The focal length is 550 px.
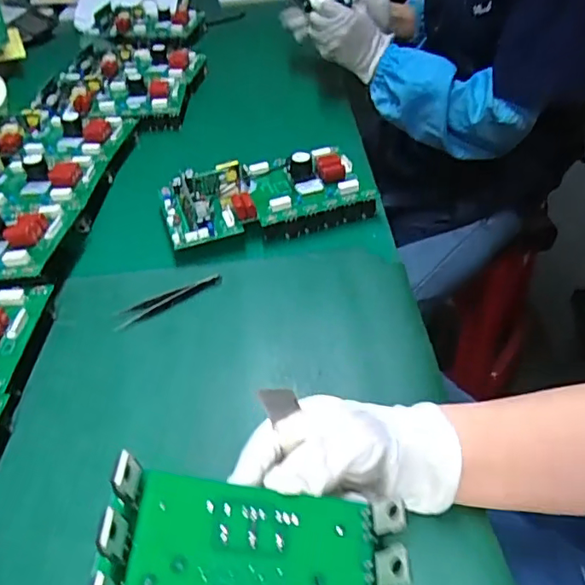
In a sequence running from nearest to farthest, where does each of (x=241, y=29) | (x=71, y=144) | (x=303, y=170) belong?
(x=303, y=170) < (x=71, y=144) < (x=241, y=29)

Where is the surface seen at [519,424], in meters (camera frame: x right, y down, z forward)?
(0.148, 0.086, 0.357)

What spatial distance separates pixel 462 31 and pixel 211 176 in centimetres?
49.7

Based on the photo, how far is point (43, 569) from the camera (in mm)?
345

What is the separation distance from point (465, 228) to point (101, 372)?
0.636m

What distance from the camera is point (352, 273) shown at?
1.820 ft

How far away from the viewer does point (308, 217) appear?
1.946ft

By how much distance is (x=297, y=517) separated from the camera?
25.2cm

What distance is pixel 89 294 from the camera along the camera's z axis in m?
0.541

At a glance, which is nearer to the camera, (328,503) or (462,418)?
(328,503)

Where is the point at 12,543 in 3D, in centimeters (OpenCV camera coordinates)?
(-18.6, 16.7, 35.9)

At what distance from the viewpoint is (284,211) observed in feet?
1.923

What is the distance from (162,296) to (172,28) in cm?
75.8

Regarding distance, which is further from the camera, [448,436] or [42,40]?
[42,40]

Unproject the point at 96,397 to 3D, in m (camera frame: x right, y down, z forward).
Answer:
(-0.160, 0.086, 0.444)

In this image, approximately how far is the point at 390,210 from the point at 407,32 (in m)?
0.332

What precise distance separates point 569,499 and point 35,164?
2.004ft

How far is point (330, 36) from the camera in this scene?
2.551 feet

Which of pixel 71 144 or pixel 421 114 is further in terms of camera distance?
pixel 421 114

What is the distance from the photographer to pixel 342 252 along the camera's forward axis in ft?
1.875

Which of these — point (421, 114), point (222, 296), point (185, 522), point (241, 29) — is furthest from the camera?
point (241, 29)

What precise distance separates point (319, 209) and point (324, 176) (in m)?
0.053

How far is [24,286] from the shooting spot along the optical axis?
49.7 centimetres
